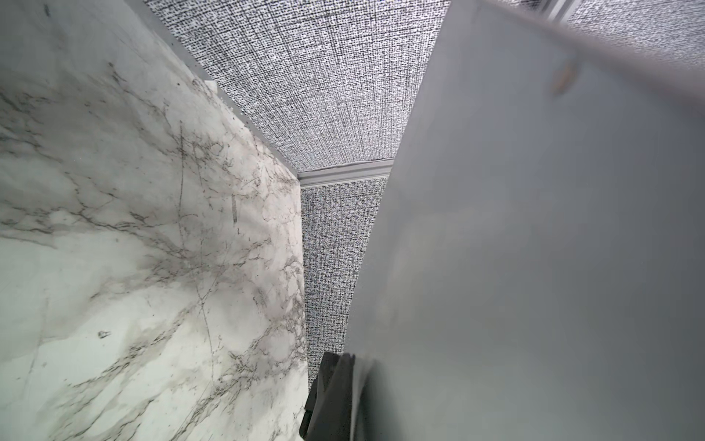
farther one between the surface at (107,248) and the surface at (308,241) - The surface at (308,241).
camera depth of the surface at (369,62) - 15.9 inches.
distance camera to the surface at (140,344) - 8.3 inches.
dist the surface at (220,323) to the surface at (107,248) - 6.1 inches.
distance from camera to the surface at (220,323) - 12.2 inches.
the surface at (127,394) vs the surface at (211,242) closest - The surface at (127,394).
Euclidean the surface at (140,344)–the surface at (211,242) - 4.8 inches.
